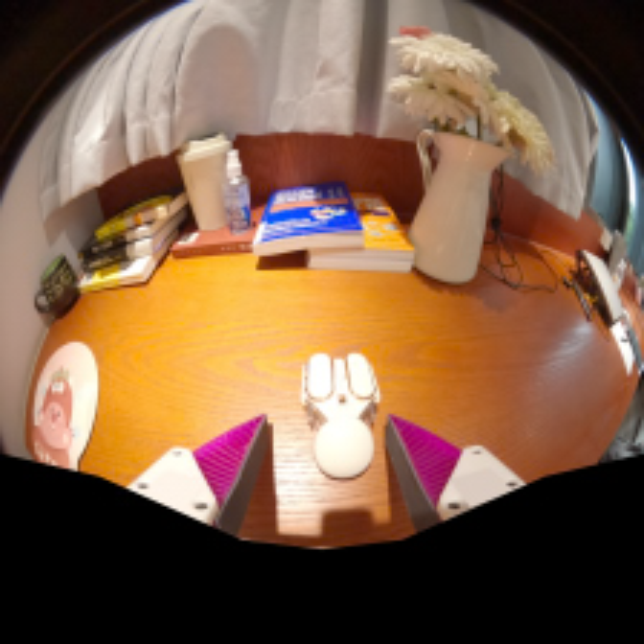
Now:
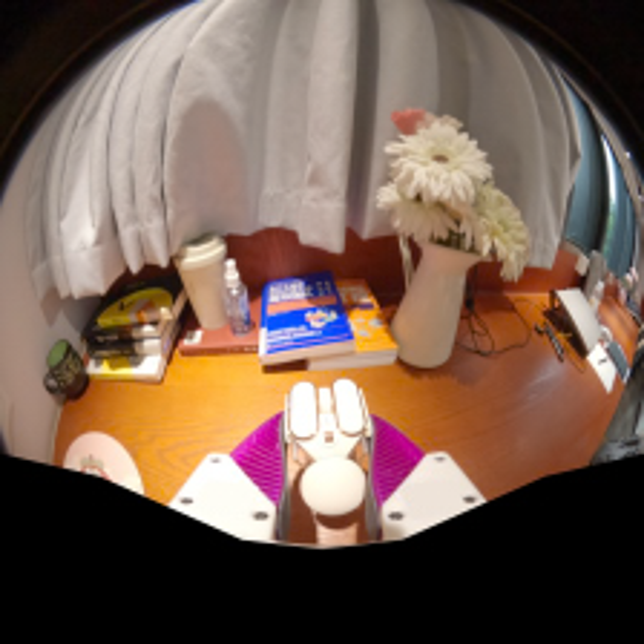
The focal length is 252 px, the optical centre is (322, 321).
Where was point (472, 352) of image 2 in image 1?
[499, 280]
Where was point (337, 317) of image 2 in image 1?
[346, 213]
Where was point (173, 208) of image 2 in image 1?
[182, 104]
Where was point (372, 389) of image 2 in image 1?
[383, 293]
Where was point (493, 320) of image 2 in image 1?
[520, 257]
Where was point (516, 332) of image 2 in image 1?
[544, 275]
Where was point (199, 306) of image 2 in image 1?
[198, 205]
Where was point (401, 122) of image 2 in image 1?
[407, 32]
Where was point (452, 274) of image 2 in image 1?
[475, 168]
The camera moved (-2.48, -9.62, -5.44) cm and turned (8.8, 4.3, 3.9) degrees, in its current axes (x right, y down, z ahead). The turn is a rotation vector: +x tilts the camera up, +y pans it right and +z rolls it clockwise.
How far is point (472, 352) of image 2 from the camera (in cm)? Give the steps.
Same point in image 1: (499, 280)
Lens distortion: too large to triangulate
Depth by eye ~ 44.2 cm
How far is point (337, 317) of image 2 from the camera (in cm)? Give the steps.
Same point in image 1: (346, 213)
Lens distortion: too large to triangulate
Depth by eye ~ 41.6 cm
